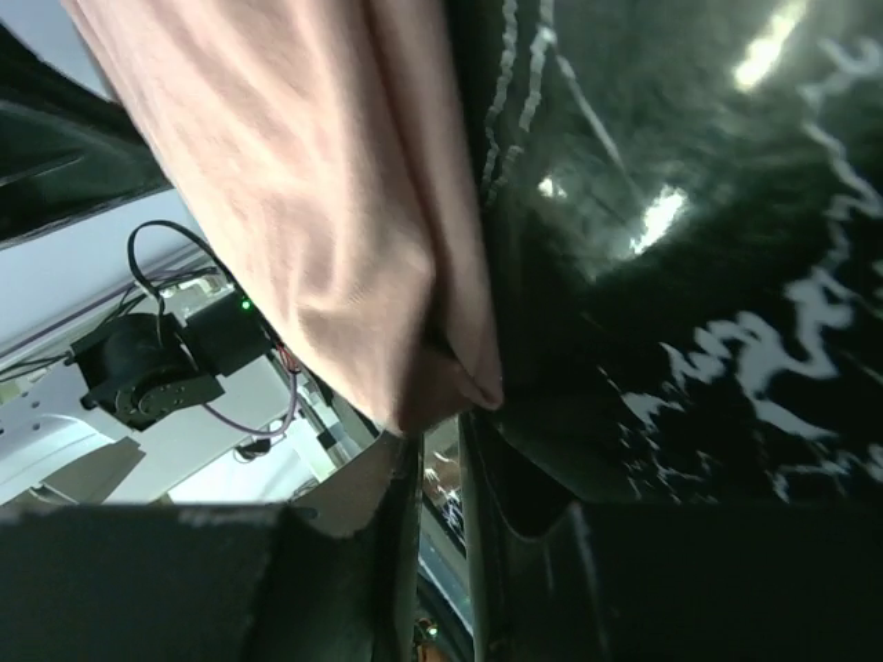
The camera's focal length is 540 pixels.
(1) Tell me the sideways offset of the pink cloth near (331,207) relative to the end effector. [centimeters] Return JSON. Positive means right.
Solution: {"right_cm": -1.7}
